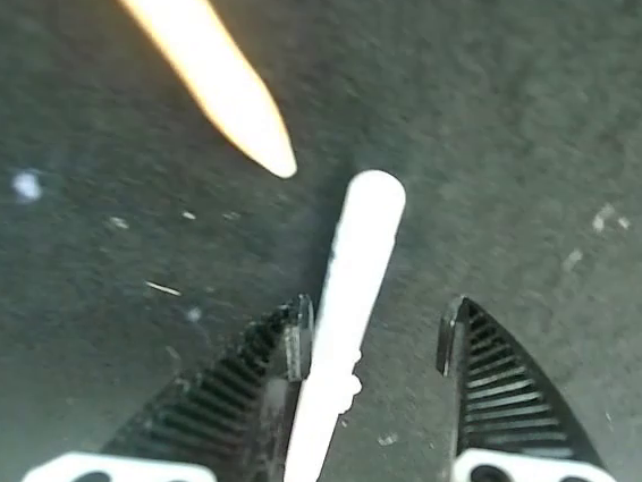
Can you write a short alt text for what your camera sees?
A robot gripper's black fingers reach around a white stick on a dark surface, with a pale orange pointed object nearby.
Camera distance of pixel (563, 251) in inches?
Somewhere near 5.6 inches.
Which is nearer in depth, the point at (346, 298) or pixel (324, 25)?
Going with pixel (324, 25).
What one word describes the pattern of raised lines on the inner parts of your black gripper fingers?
Ridged
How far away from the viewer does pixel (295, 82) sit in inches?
Approximately 4.4 inches.
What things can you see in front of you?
I can see a white rod with small lumps on its side, a pale orange object with a tapered tip, bits of light debris on a dark surface, and my two gripper fingers.
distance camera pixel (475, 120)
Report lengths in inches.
Looks like 4.6 inches.
